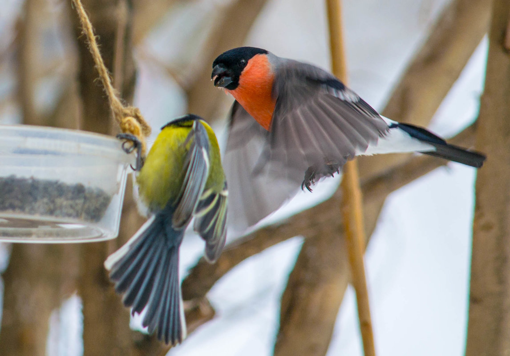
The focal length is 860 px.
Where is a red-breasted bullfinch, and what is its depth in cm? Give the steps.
Pixel: (301, 130)
Edge pixels: (229, 124), (484, 157)
Span in the image = sqrt((484 - 229)**2 + (157 - 124)**2) = 257 px
Physical span ~ 14.1 cm
Distance from the camera = focal length * physical span / span in the image = 860 * 14.1 / 257 = 47.2 cm
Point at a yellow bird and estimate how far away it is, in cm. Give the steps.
Pixel: (170, 214)
Edge pixels: (149, 332), (194, 116)
Span in the image = sqrt((194 - 149)**2 + (332 - 116)**2) = 221 px
Physical span ~ 11.8 cm
Distance from the camera = focal length * physical span / span in the image = 860 * 11.8 / 221 = 45.9 cm
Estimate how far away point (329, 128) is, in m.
0.437
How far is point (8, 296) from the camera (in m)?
0.604
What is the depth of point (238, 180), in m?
0.514
